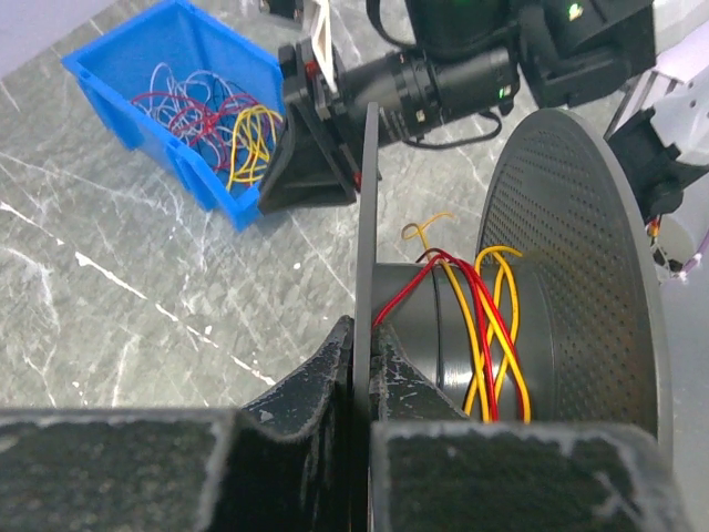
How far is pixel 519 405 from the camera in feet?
0.49

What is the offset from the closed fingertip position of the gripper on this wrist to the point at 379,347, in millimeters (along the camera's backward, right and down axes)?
(36, 1, 1)

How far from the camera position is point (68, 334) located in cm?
49.4

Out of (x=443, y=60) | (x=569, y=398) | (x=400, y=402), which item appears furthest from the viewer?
(x=443, y=60)

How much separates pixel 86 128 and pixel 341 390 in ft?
2.13

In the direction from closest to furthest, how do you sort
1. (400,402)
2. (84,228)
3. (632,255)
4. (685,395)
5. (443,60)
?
(400,402) → (632,255) → (443,60) → (685,395) → (84,228)

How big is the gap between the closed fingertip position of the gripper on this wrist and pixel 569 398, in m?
0.06

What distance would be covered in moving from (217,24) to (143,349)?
14.12 inches

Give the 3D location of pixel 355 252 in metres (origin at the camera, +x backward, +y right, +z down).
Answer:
(-0.537, 0.002, -0.015)

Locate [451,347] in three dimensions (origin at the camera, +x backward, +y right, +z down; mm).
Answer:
(-158, 33, 27)

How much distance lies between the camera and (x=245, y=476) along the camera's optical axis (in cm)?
3.8

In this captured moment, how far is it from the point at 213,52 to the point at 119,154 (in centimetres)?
16.7

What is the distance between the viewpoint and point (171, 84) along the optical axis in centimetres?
60.1

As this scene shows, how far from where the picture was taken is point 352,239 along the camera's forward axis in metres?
0.55

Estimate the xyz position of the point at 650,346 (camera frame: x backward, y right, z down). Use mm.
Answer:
(-101, 66, 18)

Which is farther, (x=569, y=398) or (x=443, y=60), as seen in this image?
(x=443, y=60)

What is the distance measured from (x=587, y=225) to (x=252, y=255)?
1.443 feet

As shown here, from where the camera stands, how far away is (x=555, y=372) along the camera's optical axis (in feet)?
0.48

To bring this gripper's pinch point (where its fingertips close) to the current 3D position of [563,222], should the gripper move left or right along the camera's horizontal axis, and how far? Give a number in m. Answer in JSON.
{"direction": "right", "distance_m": 0.062}

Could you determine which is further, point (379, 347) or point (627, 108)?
point (627, 108)

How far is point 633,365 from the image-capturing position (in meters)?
0.11

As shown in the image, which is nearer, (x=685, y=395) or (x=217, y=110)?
(x=685, y=395)

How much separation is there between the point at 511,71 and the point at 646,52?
0.277 feet

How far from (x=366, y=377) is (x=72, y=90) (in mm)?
705

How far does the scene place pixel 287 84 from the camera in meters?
0.29

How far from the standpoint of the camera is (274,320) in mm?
501

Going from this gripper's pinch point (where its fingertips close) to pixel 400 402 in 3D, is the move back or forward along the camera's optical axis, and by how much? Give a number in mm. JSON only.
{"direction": "back", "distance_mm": 68}
